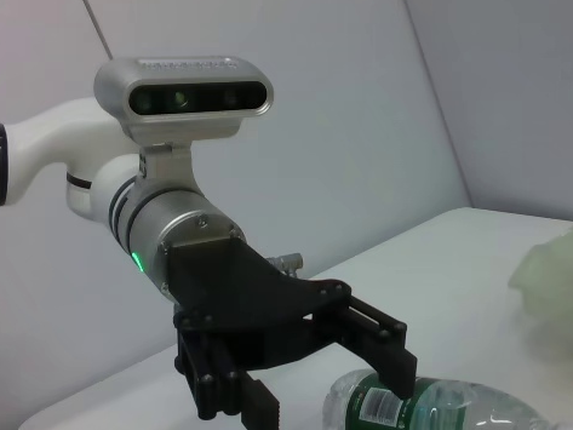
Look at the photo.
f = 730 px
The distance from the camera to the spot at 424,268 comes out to 80.1 centimetres.
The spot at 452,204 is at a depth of 99.8 centimetres.
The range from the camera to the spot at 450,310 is 66.8 centimetres.
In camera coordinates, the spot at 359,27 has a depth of 92.4 centimetres.
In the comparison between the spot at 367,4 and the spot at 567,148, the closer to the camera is the spot at 567,148.
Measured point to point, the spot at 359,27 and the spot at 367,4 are 3.0 centimetres apart.
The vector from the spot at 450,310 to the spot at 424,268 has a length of 13.6 centimetres.
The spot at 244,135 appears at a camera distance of 89.3 centimetres.
